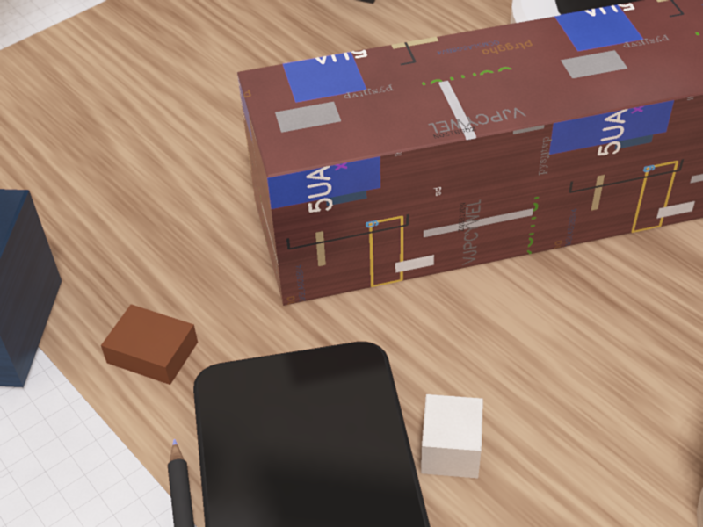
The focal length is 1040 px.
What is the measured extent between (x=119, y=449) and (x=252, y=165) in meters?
0.132

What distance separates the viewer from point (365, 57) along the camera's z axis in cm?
42.7

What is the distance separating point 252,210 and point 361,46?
5.24 inches

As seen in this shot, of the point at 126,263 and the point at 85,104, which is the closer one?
the point at 126,263

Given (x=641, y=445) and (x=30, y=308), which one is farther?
(x=30, y=308)

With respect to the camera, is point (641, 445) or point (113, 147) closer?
point (641, 445)

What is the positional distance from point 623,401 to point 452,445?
77 mm

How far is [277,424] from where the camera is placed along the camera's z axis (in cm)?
38.5

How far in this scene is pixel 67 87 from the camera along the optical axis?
54.1 cm

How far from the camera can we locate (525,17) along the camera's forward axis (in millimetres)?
511

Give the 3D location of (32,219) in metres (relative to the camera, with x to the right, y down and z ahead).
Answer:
(-0.127, -0.018, 0.411)

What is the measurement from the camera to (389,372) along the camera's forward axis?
40.1 centimetres

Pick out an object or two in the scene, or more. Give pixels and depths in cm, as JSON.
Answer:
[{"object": "block", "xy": [452, 436], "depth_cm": 36.7}]

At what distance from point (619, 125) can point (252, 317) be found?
0.167 metres

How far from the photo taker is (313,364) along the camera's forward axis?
40.4 cm

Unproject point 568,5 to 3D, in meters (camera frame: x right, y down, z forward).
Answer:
(0.105, -0.125, 0.502)

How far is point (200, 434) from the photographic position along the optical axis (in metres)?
0.384

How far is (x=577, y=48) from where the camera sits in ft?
1.398
